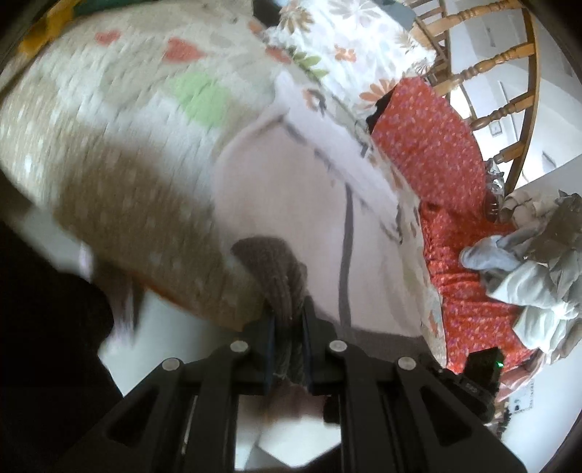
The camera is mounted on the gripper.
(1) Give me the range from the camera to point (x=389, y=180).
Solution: 599 millimetres
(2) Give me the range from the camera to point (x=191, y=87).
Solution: 187 millimetres
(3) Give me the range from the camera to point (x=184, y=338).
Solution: 125 millimetres
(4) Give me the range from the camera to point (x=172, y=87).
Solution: 171 millimetres
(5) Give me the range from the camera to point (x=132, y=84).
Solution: 138 millimetres
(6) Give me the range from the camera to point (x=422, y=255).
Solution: 672 millimetres
